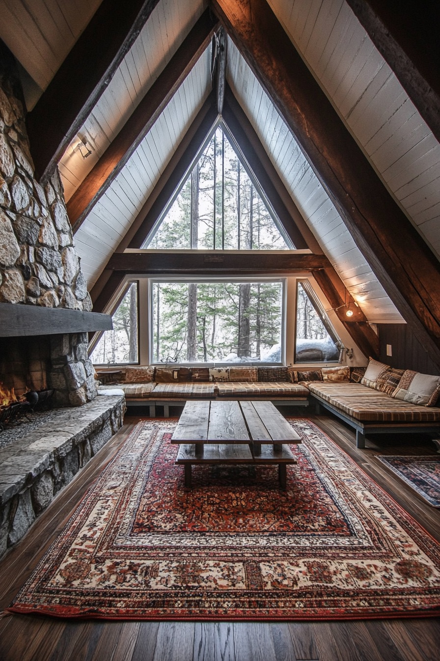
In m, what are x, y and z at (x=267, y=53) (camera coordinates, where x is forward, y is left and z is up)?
(2.47, -0.39, 2.23)

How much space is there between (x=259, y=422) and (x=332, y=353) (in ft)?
9.84

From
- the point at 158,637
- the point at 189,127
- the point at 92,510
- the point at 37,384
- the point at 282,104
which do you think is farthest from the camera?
the point at 189,127

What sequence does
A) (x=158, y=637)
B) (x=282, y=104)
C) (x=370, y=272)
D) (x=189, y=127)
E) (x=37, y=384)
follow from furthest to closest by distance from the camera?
(x=189, y=127), (x=370, y=272), (x=37, y=384), (x=282, y=104), (x=158, y=637)

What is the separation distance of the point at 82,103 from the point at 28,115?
0.53 meters

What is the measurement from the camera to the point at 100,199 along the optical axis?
3.63 meters

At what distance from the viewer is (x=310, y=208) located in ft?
14.0

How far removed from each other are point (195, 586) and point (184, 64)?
173 inches

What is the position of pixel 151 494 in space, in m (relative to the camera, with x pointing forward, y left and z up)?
(2.42, 0.55, -1.29)

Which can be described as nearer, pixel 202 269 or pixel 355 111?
pixel 355 111

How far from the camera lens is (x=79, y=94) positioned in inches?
93.3

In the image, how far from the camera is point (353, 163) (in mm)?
2598

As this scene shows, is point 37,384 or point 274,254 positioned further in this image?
point 274,254

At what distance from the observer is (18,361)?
122 inches

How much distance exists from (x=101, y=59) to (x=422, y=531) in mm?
4003

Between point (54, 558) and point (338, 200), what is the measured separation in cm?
331

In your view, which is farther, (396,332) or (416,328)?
(396,332)

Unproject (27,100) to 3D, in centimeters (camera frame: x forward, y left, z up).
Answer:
(250, 157, 188)

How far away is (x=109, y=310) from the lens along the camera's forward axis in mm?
5039

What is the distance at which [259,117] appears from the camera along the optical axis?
4293 mm

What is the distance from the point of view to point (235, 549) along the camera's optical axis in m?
1.82

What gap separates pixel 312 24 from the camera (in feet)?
7.59

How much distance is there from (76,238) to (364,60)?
3.23m
